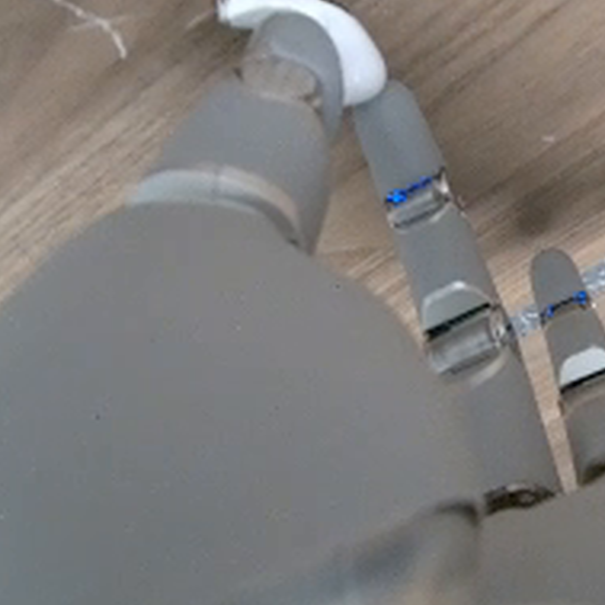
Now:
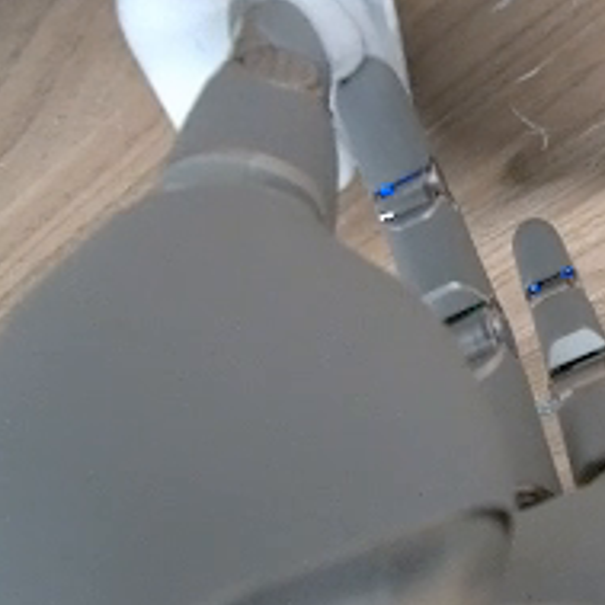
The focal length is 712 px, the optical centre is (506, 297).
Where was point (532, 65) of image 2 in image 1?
out of view
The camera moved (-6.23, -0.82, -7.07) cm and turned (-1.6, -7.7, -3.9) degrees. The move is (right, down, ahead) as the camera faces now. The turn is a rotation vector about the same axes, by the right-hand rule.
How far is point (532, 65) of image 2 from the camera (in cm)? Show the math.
Match in image 1: out of view, so can't triangulate
Depth ≈ 18.5 cm
